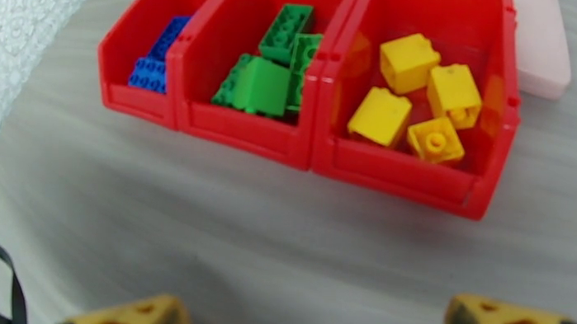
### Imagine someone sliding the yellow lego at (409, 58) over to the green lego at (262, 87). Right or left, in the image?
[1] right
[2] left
2

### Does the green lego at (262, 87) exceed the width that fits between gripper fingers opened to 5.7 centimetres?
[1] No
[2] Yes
1

